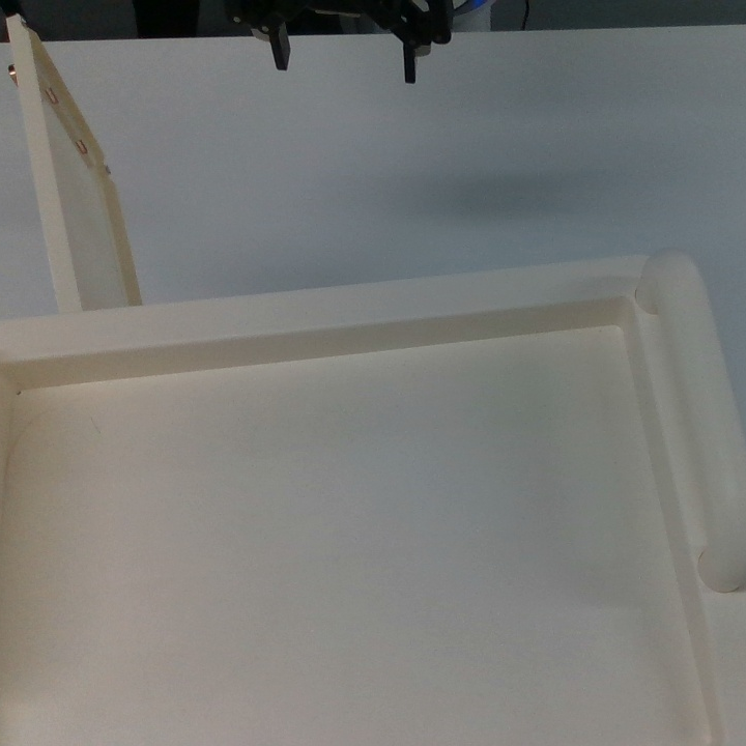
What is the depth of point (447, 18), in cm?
63.8
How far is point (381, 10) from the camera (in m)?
0.607
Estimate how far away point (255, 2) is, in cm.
63.1
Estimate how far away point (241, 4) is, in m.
0.617
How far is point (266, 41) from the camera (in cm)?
65.5
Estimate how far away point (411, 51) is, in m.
0.647
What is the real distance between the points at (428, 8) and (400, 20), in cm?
2.4
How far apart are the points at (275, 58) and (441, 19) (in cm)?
13.5
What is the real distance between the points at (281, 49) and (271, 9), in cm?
3.8
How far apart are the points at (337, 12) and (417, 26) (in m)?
0.055
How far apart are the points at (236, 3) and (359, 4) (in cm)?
8.6
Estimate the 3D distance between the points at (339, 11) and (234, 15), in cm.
7.3
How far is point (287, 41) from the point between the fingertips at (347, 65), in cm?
4.5
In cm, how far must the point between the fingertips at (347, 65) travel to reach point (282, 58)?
4.7
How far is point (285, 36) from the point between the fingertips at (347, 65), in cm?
4.8
